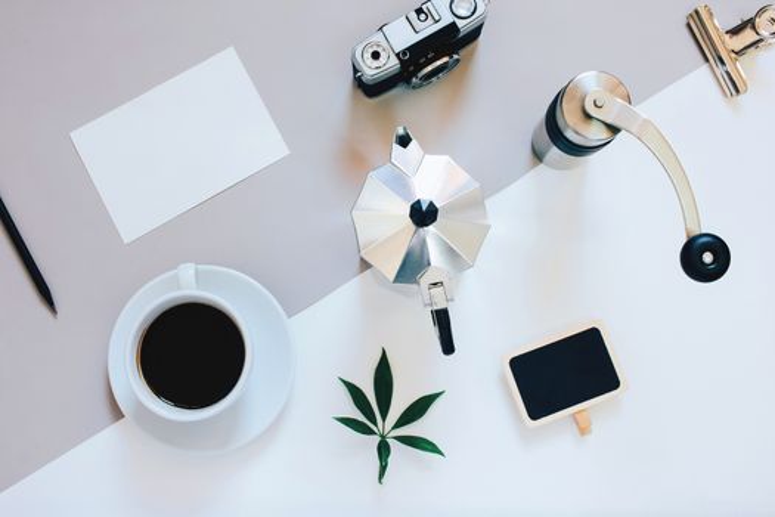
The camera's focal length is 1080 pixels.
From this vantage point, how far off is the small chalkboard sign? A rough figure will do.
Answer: 34 in
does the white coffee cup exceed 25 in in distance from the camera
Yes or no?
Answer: yes
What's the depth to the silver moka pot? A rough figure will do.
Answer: 32 in
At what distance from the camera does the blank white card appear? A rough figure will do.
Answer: 34 in
